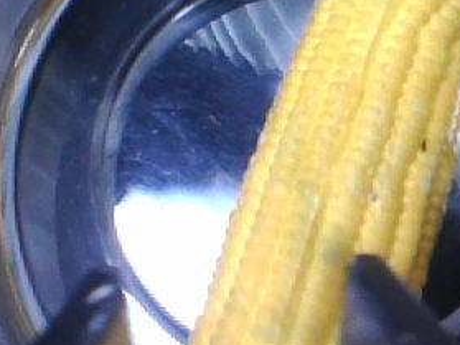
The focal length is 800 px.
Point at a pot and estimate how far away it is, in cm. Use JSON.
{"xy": [25, 18], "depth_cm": 23.3}
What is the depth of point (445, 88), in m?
0.175
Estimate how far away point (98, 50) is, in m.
0.248
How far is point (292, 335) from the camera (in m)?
0.158
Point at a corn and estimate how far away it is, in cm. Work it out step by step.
Location: (350, 170)
Edges: (257, 147), (443, 210)
Span in pixels = sqrt((443 - 257)^2 + (210 - 147)^2) = 196 px
Physical span ≈ 4.2 cm
Distance = focal length * physical span / span in pixels = 800 * 4.2 / 196 = 17.1 cm
